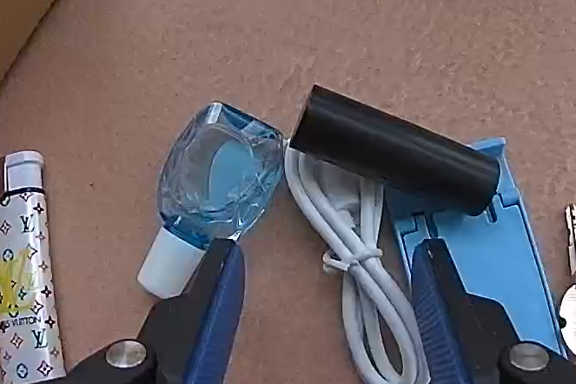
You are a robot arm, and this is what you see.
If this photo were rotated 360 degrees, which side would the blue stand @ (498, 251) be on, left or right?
right
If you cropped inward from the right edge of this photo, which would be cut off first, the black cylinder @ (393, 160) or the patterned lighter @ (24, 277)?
the black cylinder
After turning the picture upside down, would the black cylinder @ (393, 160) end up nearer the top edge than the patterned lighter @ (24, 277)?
no
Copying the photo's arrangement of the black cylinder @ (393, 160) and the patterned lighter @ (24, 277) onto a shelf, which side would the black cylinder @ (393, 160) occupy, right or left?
right
